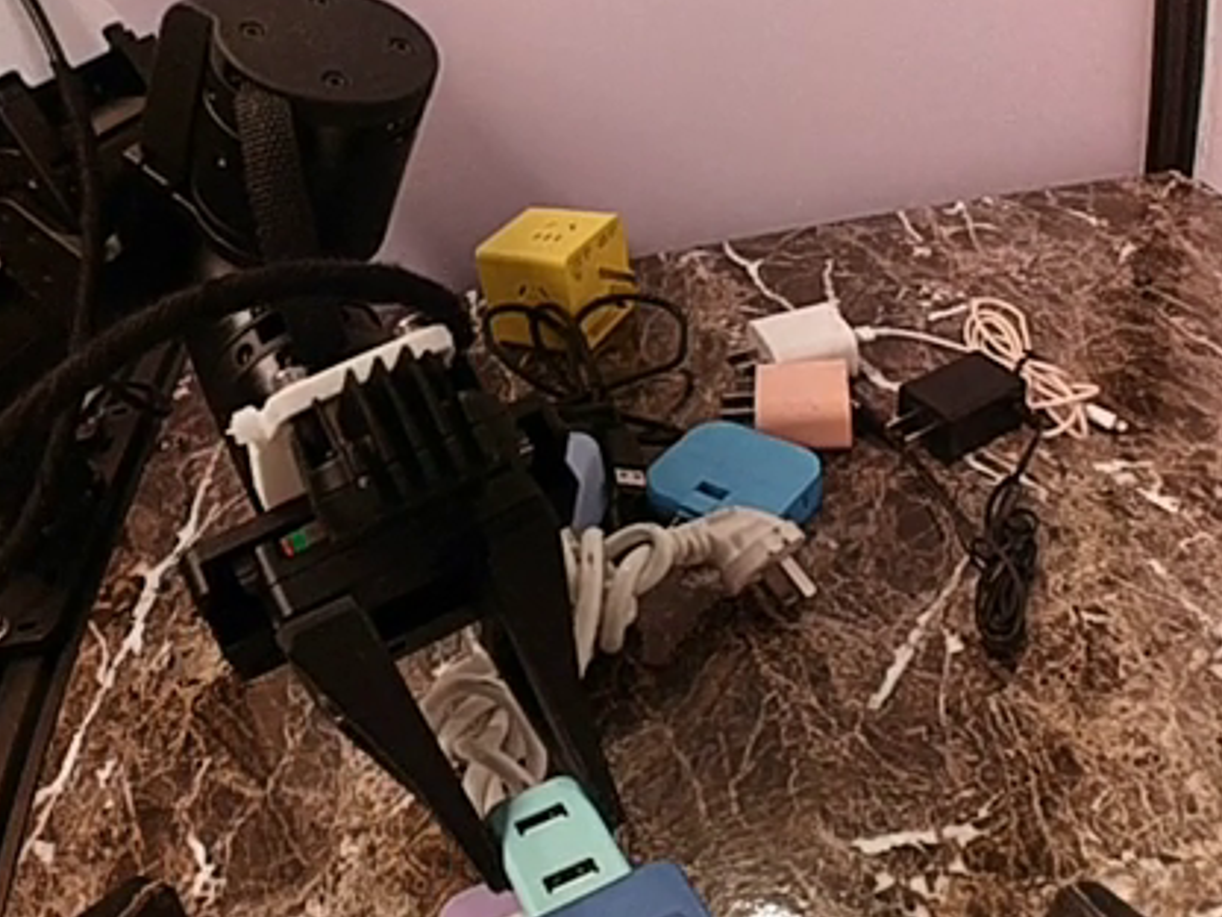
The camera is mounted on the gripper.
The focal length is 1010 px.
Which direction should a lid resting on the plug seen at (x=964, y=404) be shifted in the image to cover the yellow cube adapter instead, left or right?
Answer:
Left
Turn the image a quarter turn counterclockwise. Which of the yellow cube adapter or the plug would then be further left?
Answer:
The yellow cube adapter
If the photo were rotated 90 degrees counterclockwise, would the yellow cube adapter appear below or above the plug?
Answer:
Below
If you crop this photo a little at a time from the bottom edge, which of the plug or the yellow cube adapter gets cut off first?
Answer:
The plug
